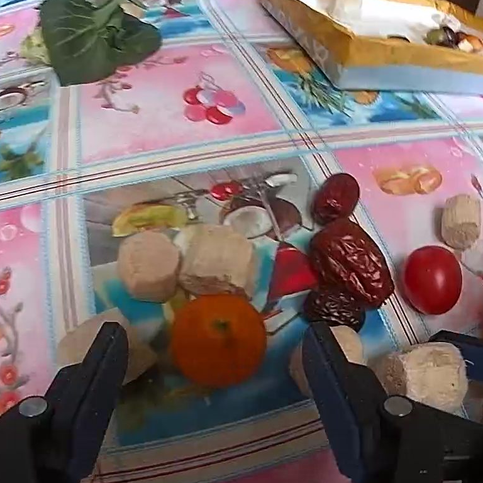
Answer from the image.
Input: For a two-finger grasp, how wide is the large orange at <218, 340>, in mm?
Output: 35 millimeters
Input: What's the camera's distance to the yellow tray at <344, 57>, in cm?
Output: 24 centimeters
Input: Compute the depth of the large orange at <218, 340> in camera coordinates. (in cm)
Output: 13 centimeters
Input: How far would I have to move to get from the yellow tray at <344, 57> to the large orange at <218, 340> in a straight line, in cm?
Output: 22 centimeters
